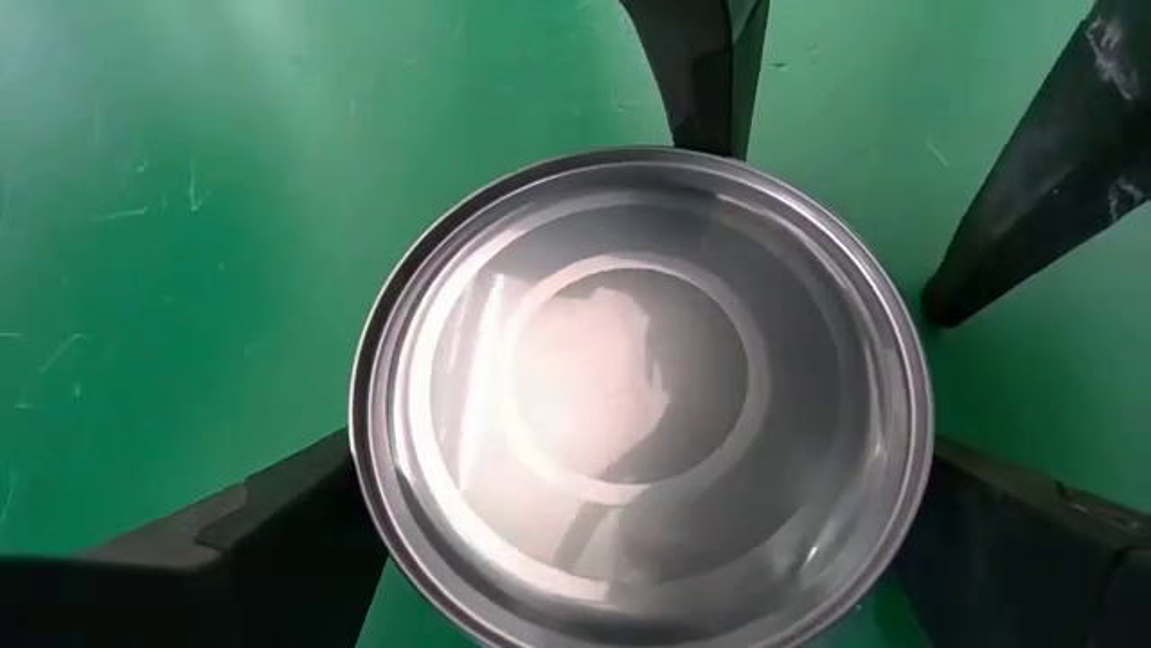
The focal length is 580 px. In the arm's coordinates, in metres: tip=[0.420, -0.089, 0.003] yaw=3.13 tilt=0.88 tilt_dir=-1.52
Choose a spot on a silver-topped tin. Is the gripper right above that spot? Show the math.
Silver-topped tin: pixel (642, 391)
Spot straight below the gripper: (634, 431)
Offset right in the picture: about 0.002 m
Offset up in the picture: about -0.002 m
Picture right, in the arm's axes = (cos(yaw), sin(yaw)) = (cos(3.13), sin(3.13)) = (-1.000, 0.012)
Picture up, in the arm's axes = (-sin(yaw), cos(yaw)) = (-0.012, -1.000)
Move = offset right * picture right + offset up * picture up = 0.002 * (-1.000, 0.012) + (-0.002) * (-0.012, -1.000) = (-0.002, 0.002) m
New position = tip + move = (0.420, -0.089) + (-0.002, 0.002) = (0.418, -0.087) m
Distance to move = sqrt((-0.002)^2 + 0.002^2) = 0.003 m
Lined up (within 0.02 m)? 0.003 < 0.02, so yes
